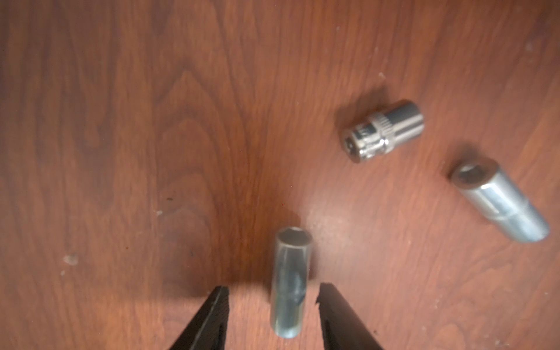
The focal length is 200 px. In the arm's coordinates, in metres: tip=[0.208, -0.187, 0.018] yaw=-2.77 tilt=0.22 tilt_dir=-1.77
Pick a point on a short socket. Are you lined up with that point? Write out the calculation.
Short socket: at (391, 127)
Going straight down, the gripper lands at: (277, 288)
Offset right in the image ≈ 0.043 m
Offset up in the image ≈ 0.071 m
Image right, in the arm's axes = (cos(yaw), sin(yaw)) = (cos(-2.77), sin(-2.77)) = (-0.932, -0.363)
Image up, in the arm's axes = (-sin(yaw), cos(yaw)) = (0.363, -0.932)
Move = offset right × image right + offset up × image up = 0.043 × (-0.932, -0.363) + 0.071 × (0.363, -0.932) = (-0.014, -0.082) m
Goal = tip + move = (0.208, -0.187) + (-0.014, -0.082) = (0.194, -0.269) m
Distance to move = √((-0.014)² + (-0.082)²) = 0.083 m
Lined up (within 0.02 m)? 0.083 ≥ 0.02, so no
